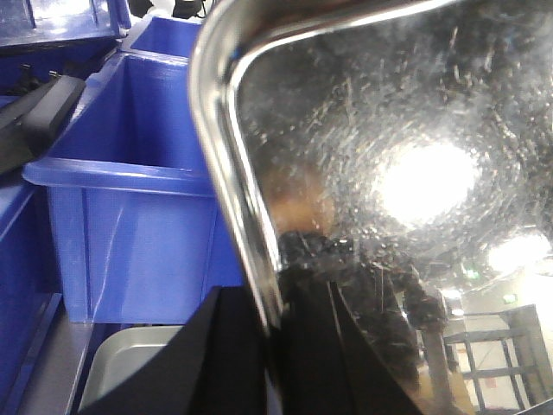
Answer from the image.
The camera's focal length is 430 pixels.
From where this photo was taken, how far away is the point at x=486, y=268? 15.3 centimetres
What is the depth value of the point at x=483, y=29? 13.3 centimetres
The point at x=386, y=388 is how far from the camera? 7.5 centimetres
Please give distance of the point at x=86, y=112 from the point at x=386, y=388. 40.5 centimetres
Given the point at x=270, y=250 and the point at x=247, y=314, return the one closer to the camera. The point at x=247, y=314
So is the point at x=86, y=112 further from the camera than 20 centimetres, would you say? Yep
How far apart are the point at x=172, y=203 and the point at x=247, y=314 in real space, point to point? 26.5 centimetres
